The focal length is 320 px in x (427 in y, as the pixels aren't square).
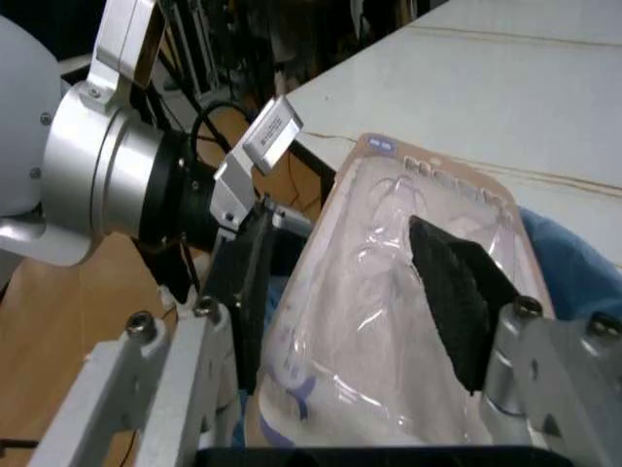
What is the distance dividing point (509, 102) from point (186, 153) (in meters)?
0.464

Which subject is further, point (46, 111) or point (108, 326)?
point (108, 326)

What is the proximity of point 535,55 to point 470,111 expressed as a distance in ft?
0.595

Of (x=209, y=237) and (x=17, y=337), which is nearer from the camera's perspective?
(x=209, y=237)

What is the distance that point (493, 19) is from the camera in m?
0.670

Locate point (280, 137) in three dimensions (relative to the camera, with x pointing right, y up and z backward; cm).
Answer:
(-2.0, 5.3, -22.9)

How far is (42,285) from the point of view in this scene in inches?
69.15

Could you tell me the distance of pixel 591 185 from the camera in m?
0.335

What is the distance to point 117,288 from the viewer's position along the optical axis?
5.390 feet

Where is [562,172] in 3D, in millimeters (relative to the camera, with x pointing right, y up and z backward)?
(291, 54, -357)

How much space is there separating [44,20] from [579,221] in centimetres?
106.1

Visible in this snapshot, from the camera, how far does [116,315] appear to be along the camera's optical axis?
1.525 m

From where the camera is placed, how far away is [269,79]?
2.412m

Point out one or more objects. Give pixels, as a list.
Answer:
- clear plastic blister pack (389, 293)

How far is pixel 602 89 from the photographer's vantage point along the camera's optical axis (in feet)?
1.421

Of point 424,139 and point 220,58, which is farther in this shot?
point 220,58

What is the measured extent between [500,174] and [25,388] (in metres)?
1.839

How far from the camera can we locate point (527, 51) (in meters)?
0.550
